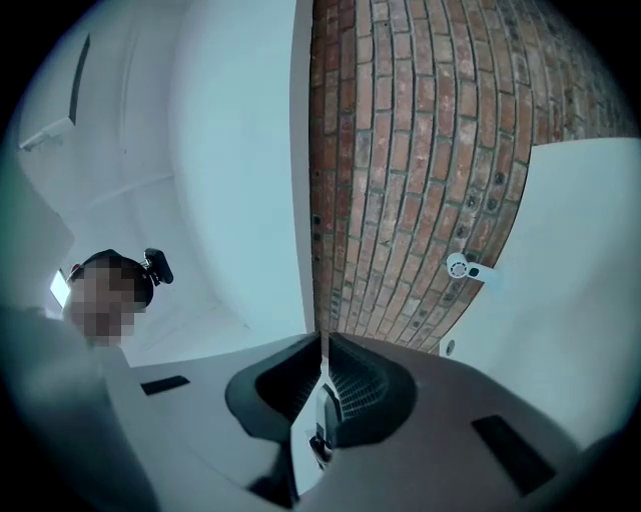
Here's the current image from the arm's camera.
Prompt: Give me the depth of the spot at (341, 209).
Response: 538 millimetres

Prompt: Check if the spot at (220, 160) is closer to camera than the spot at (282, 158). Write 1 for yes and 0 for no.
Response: 0

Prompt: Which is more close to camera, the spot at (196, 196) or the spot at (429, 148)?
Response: the spot at (429, 148)

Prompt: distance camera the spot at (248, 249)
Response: 735 millimetres

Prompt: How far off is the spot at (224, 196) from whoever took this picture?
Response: 654 millimetres

